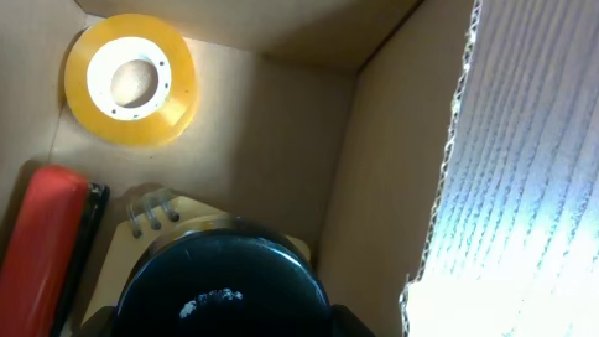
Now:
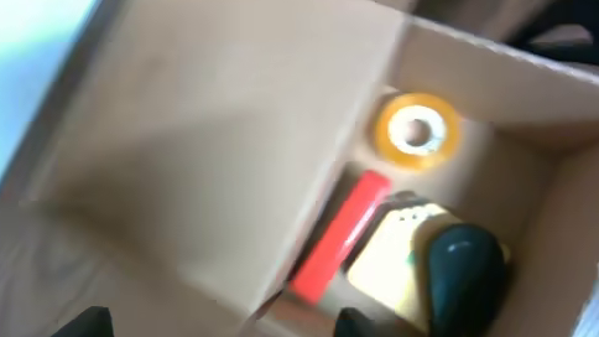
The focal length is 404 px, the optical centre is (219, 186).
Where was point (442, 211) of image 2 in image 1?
[194, 206]
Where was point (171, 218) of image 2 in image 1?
out of view
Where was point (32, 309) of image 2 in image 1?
out of view
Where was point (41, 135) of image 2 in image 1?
out of view
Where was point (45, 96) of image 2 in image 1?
out of view
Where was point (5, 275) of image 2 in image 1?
out of view
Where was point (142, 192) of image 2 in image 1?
out of view
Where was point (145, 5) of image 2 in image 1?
out of view
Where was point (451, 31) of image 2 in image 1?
out of view
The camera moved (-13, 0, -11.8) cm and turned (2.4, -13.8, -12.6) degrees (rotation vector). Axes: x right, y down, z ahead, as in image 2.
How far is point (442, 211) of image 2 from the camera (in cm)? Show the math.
Same point in image 1: (194, 206)
Lens distortion: small
With the camera's turn undone = (194, 206) rotated by (-2.4, 13.8, 12.6) degrees = (286, 228)
Parallax in x = 286 - 442 = -156 px
Pixels from centre = 286 - 219 = 67 px
Depth = (focal length × move right - pixels from centre × move ahead) / parallax = (404 × (-13) - 67 × (-11.8)) / (-156) = (-5252 - (-790.6)) / (-156) = -4461.4 / (-156) = 28.6 cm
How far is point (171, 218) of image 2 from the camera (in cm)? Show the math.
Same point in image 1: out of view, so can't triangulate
Depth by eye ≈ 24.1 cm
